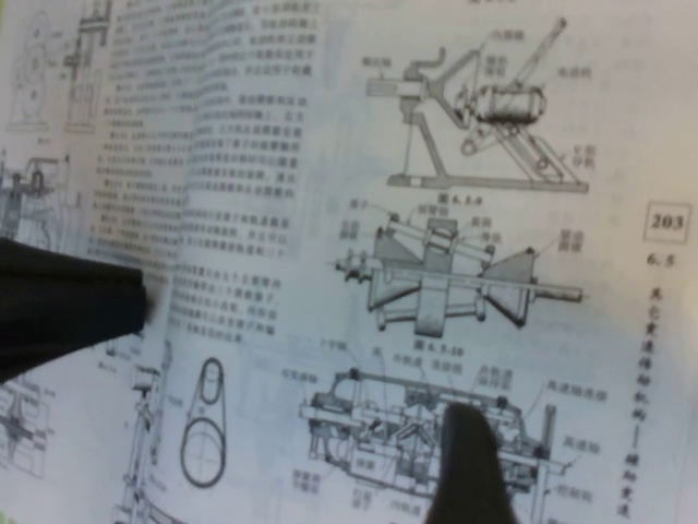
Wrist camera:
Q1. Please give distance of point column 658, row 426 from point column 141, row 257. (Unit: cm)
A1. 13.2 centimetres

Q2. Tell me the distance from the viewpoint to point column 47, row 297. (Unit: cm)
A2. 14.9 centimetres

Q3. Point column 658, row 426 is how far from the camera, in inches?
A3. 4.1 inches

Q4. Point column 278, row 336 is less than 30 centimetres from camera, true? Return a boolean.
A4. True

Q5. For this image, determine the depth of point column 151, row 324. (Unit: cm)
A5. 17.8 centimetres

